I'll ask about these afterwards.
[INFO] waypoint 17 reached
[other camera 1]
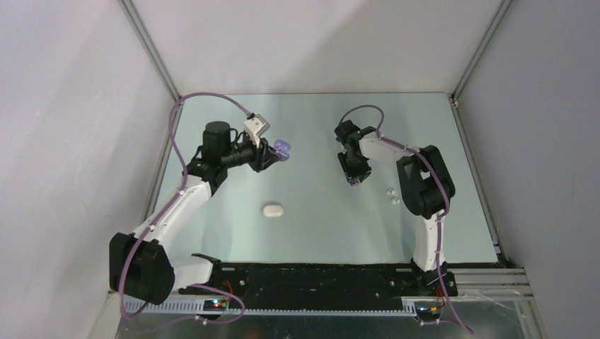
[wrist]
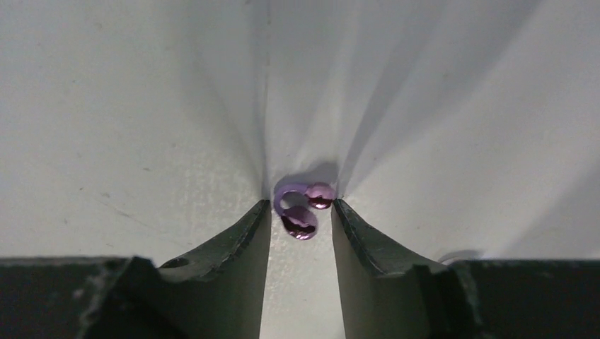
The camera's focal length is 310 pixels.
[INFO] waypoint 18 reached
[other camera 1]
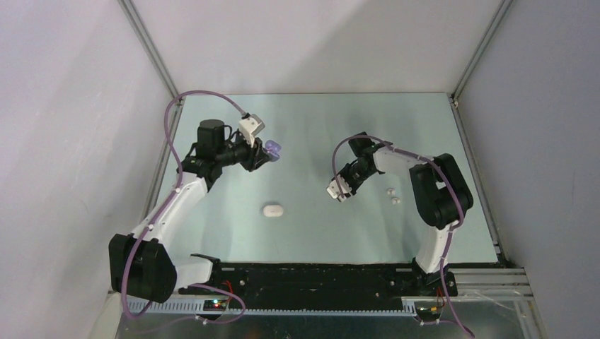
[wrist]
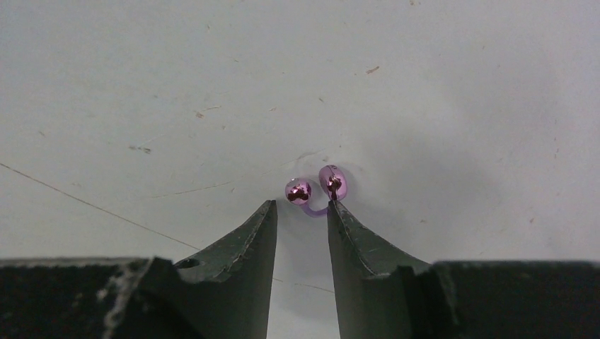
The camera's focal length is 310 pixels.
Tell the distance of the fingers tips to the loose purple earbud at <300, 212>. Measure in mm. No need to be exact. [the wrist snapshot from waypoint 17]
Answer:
4
